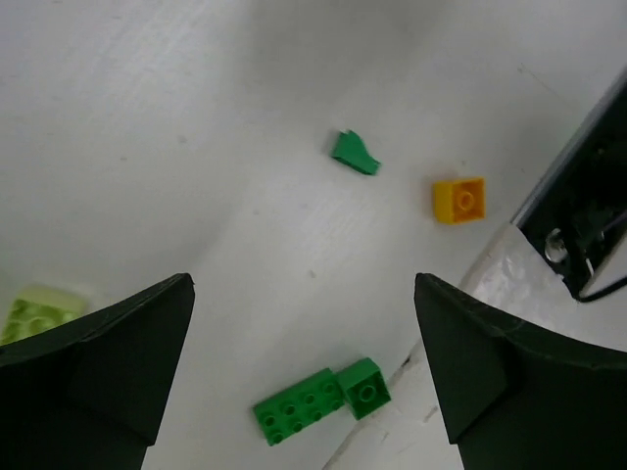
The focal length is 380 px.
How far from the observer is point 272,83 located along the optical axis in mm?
242

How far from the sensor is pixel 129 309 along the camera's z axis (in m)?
0.106

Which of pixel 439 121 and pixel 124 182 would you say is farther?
pixel 439 121

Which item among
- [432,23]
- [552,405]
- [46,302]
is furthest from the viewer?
[432,23]

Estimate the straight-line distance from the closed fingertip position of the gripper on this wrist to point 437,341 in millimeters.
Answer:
54

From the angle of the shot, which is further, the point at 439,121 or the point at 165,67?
the point at 439,121

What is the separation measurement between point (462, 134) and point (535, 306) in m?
0.180

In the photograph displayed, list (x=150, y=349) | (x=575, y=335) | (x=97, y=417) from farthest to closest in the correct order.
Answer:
1. (x=575, y=335)
2. (x=150, y=349)
3. (x=97, y=417)

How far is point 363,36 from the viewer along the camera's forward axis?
0.841 feet

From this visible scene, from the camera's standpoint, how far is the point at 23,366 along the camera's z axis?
0.067m

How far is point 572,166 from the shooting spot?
331 mm

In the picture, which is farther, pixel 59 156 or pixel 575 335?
pixel 575 335

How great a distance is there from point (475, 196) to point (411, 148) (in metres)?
0.061

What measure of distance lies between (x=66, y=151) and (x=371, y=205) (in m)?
0.194

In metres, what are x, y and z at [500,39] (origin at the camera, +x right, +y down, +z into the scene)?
(0.141, -0.155, 0.292)

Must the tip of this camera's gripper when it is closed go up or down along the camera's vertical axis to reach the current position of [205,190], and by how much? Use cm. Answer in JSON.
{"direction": "up", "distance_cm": 4.8}

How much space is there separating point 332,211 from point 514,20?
208 millimetres

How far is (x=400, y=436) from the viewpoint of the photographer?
12.82 inches

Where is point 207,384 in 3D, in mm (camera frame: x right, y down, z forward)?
(-75, 99, 262)

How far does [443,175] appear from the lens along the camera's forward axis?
0.973 feet

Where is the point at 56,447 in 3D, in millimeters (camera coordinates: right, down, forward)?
(-52, 41, 75)

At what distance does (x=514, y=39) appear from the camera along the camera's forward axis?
11.67 inches

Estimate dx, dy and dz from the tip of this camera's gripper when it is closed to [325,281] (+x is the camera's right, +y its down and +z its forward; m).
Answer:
(0.013, 0.014, 0.129)

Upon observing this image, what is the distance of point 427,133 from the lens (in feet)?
0.936

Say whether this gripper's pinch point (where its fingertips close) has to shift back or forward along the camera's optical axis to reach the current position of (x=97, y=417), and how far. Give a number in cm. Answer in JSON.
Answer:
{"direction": "back", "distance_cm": 6.2}

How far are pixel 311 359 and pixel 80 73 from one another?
9.17 inches

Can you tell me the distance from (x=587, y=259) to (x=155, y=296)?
1.296ft
